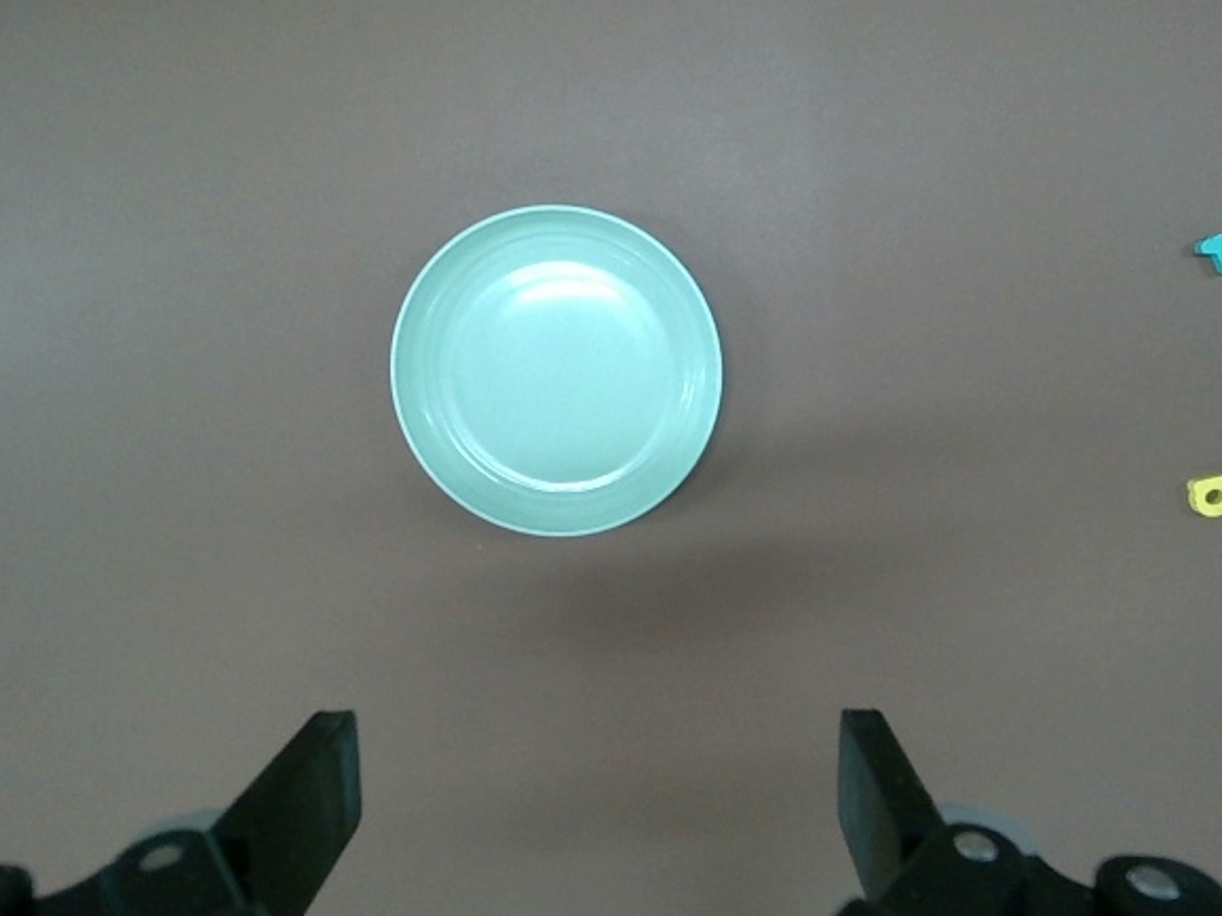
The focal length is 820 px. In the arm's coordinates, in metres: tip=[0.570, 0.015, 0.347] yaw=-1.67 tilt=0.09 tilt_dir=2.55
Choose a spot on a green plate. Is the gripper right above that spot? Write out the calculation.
Green plate: at (558, 347)
Where the gripper would land: (660, 425)
Error right in the picture ≈ -0.061 m
Error up in the picture ≈ 0.049 m
Picture right, in the arm's axes = (cos(yaw), sin(yaw)) = (cos(-1.67), sin(-1.67)) = (-0.099, -0.995)
Picture up, in the arm's axes = (-sin(yaw), cos(yaw)) = (0.995, -0.099)
Move = error right × picture right + error up × picture up = -0.061 × (-0.099, -0.995) + 0.049 × (0.995, -0.099) = (0.055, 0.056) m
Target = tip + move = (0.570, 0.015) + (0.055, 0.056) = (0.625, 0.071) m
Distance to move = √(0.055² + 0.056²) = 0.078 m
Lined up (within 0.02 m)? 0.078 ≥ 0.02, so no
